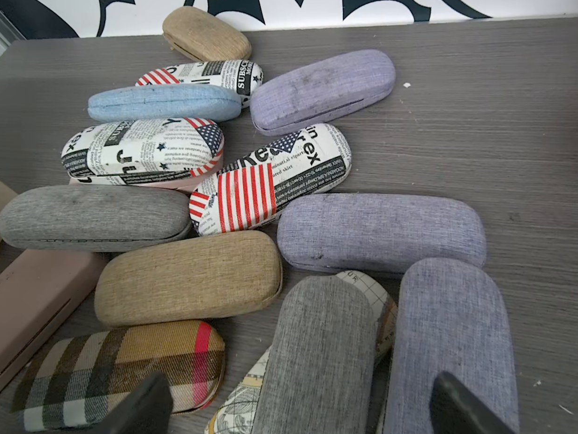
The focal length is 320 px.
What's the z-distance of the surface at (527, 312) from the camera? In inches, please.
Around 8.7 inches.

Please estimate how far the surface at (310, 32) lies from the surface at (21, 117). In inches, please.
Around 17.6 inches.

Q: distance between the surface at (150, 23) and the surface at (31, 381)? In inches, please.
Around 20.1 inches.

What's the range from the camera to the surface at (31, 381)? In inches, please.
Around 9.7 inches.

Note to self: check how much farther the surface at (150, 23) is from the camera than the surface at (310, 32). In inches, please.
Around 3.8 inches.

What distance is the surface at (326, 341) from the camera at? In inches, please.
Around 6.7 inches.

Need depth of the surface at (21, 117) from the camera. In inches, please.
Around 19.3 inches.

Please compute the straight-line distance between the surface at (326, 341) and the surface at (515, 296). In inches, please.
Around 6.2 inches.

